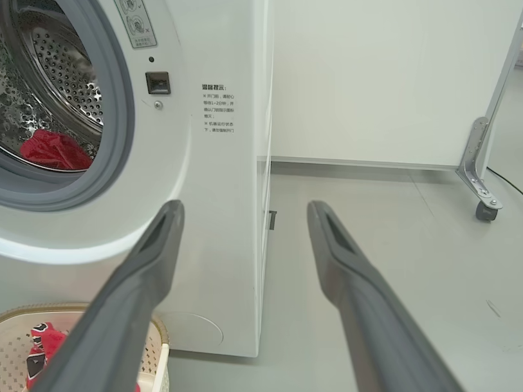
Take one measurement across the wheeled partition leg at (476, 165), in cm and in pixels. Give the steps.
True size ≈ 23.7 cm
Endpoints: (471, 131), (484, 220)
Size in the image = √((484 - 471)² + (220 - 131)²) = 90 px
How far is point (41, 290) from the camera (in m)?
0.453
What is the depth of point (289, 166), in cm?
103.8
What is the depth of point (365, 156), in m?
0.915
